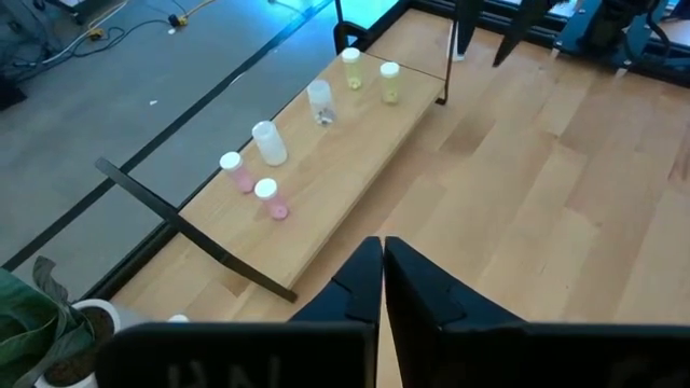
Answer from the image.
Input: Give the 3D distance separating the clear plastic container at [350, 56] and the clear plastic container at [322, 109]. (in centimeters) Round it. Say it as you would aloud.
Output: nine centimetres
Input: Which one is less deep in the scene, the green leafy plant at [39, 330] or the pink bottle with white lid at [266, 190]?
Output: the green leafy plant
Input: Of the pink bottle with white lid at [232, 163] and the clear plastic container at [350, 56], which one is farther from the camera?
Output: the clear plastic container
